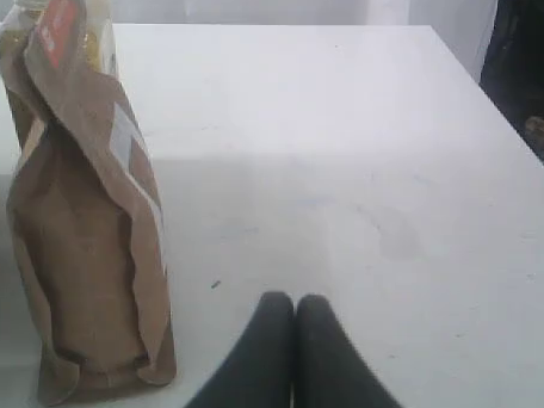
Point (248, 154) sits 18.5 inches from the camera.
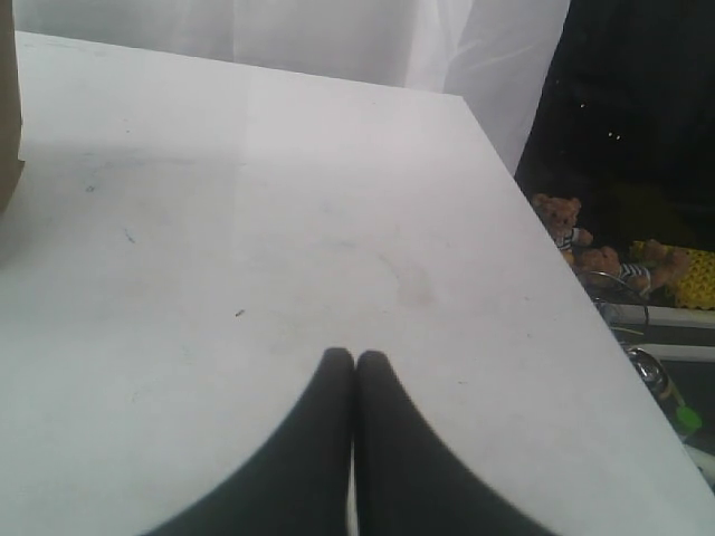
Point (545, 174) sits 82.3 inches from the camera.
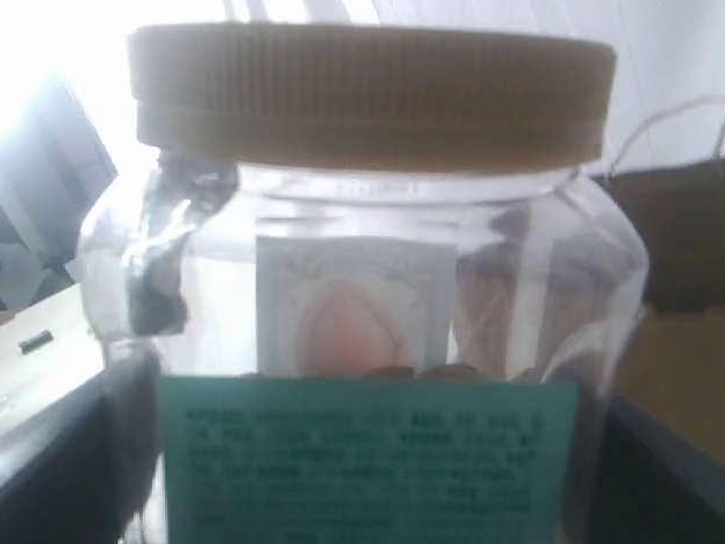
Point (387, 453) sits 3.0 inches from the camera.
